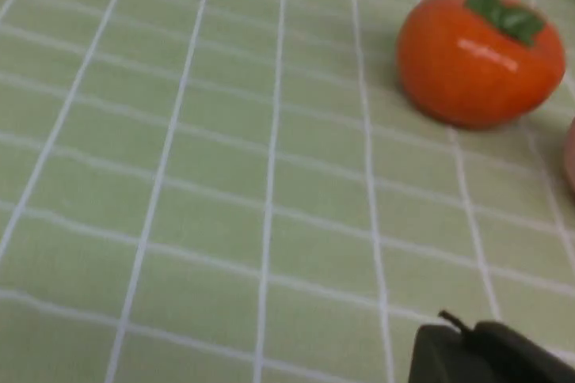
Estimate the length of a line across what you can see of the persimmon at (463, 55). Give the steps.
Actual size: about 7.9 cm
Edge pixels: (397, 36), (558, 83)
Size in pixels = sqrt((558 - 397)^2 + (83 - 36)^2) = 168 px
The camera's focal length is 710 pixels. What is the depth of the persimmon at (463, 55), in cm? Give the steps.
Depth = focal length * actual size / size in pixels = 710 * 7.9 / 168 = 33.4 cm
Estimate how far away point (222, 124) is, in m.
0.317
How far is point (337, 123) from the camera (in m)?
0.342
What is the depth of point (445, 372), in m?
0.099
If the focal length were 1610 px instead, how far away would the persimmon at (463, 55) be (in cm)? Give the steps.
Depth = focal length * actual size / size in pixels = 1610 * 7.9 / 168 = 75.7 cm
